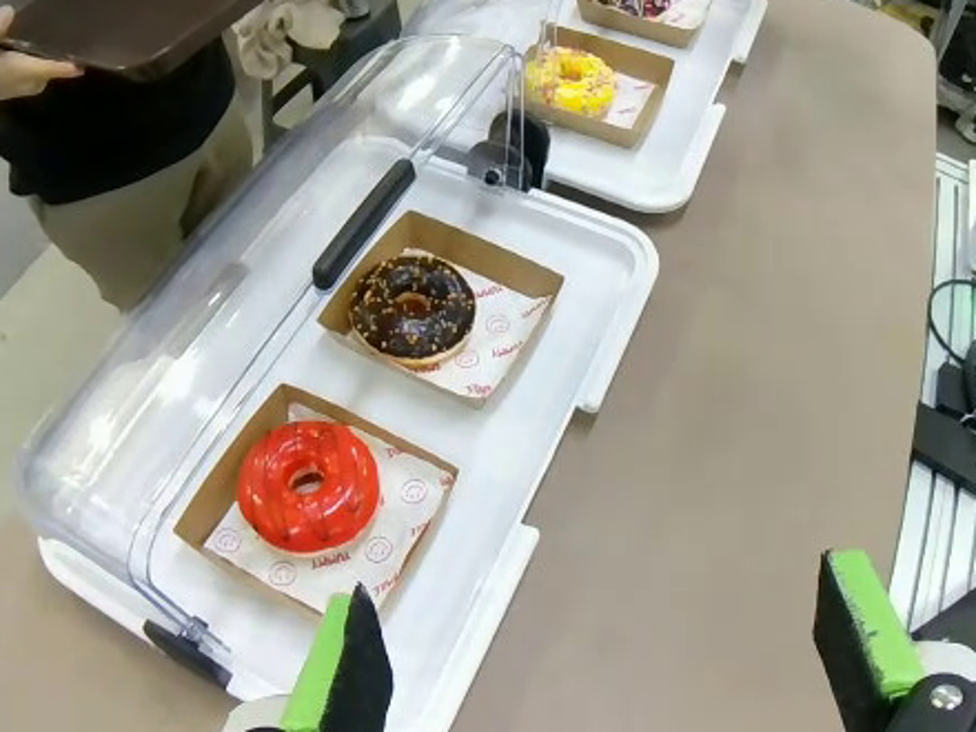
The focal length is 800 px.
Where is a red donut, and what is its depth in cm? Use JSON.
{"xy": [309, 480], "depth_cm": 50.5}
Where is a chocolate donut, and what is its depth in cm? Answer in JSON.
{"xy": [411, 307], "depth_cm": 58.6}
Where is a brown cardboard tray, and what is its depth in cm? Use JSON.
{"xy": [515, 273], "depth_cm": 62.7}
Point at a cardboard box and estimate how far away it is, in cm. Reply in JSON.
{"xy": [600, 14], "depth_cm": 84.0}
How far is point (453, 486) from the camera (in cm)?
53.2
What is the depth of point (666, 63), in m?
0.788
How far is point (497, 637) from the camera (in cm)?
48.6
